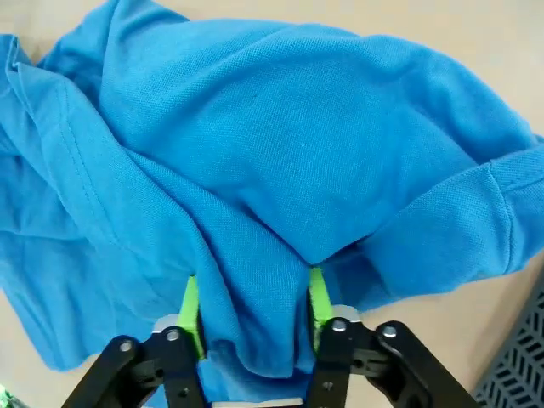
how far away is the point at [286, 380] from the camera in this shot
about 124 mm
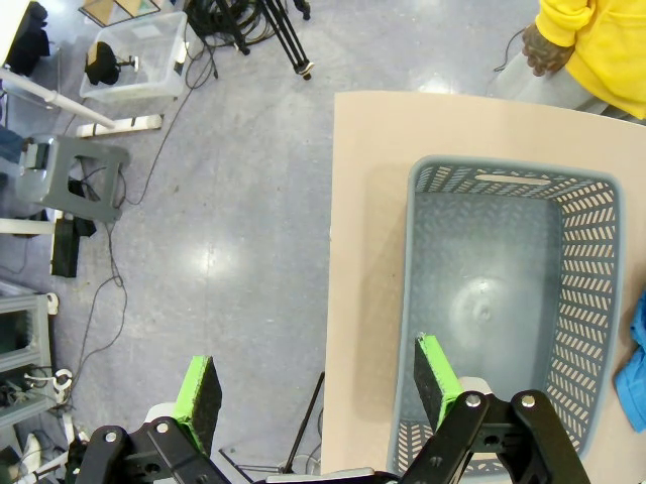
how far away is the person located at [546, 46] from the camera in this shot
about 482 mm
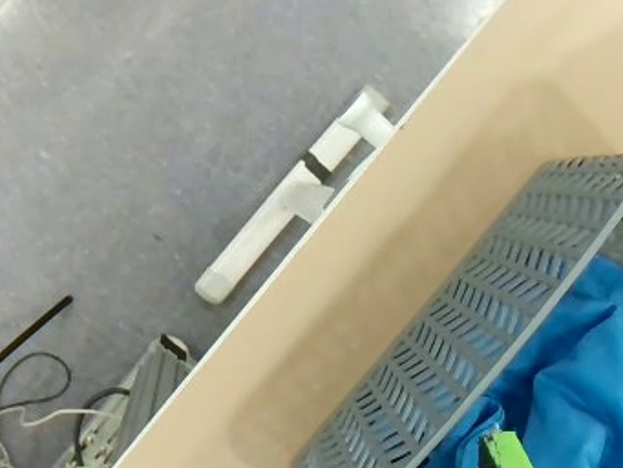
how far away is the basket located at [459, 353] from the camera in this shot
about 326 mm
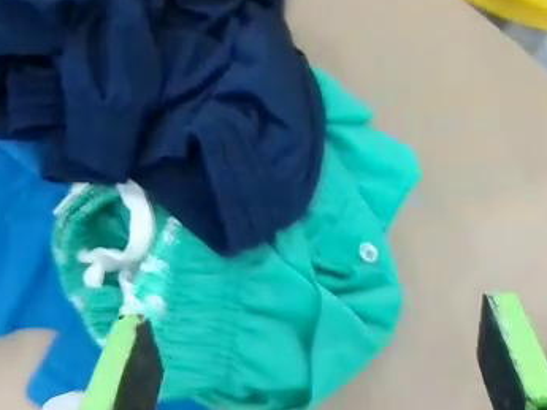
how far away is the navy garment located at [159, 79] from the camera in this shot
about 331 mm
